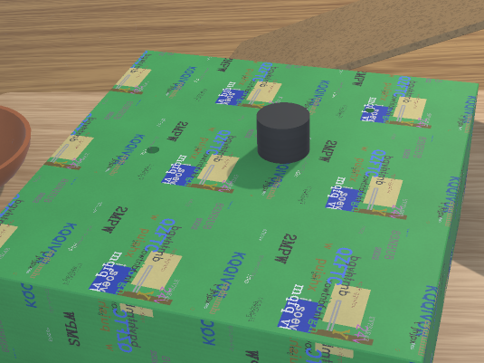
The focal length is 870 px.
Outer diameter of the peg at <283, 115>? Approx. 2.4 cm.
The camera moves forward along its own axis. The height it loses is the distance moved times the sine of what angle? Approx. 34 degrees.
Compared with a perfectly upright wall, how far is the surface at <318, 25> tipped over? Approx. 65 degrees.
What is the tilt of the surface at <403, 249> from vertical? Approx. 90 degrees.
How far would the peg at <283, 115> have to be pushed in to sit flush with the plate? Approx. 1.8 cm.
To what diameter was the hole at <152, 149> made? Approx. 0.6 cm.
